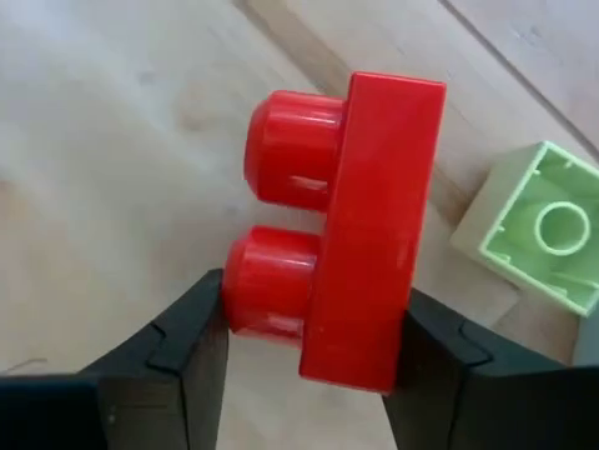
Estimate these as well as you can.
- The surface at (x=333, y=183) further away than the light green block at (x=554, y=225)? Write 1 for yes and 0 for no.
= 0
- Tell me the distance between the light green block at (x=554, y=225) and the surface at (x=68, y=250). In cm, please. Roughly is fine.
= 14
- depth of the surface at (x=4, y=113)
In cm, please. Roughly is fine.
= 12
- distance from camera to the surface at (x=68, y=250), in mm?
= 123
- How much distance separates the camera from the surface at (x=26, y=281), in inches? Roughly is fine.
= 5
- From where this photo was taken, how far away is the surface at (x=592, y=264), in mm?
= 107
